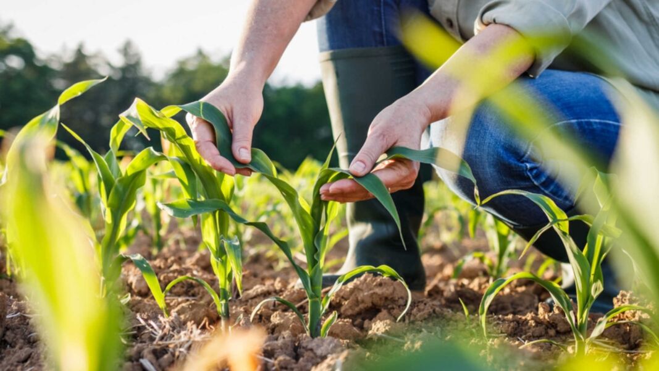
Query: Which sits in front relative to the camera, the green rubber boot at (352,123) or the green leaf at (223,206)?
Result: The green leaf
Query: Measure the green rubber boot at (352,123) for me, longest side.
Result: 395 mm
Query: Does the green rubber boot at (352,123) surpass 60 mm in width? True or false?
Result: True
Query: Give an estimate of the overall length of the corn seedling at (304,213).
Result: 365 mm
